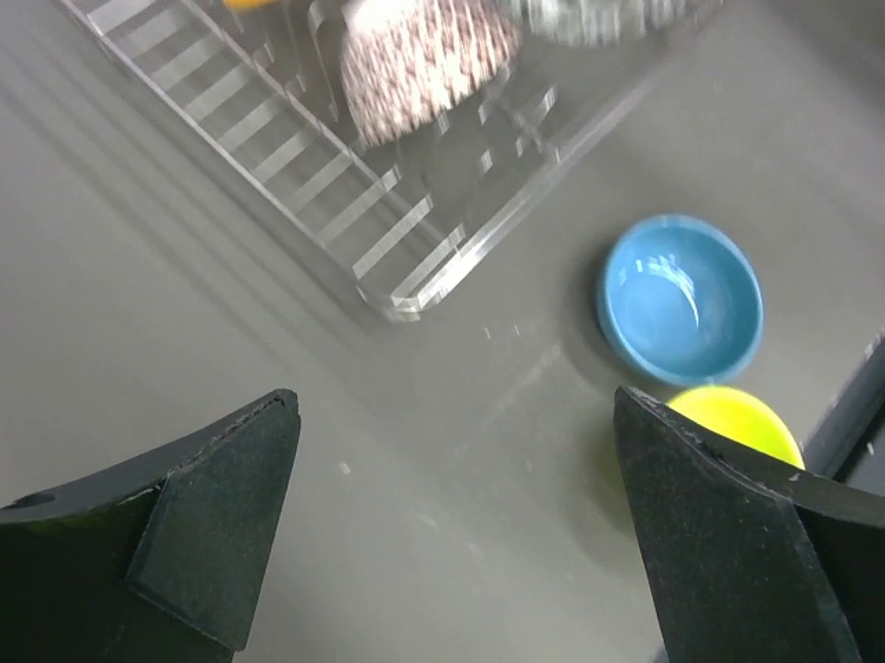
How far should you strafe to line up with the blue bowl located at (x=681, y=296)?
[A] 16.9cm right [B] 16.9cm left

[A] 16.9cm right

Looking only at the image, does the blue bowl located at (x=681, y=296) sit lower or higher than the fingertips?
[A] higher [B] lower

[A] higher

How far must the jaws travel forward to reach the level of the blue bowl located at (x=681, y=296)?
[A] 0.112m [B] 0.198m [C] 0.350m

[B] 0.198m

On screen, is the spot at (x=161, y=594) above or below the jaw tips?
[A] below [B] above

[A] below

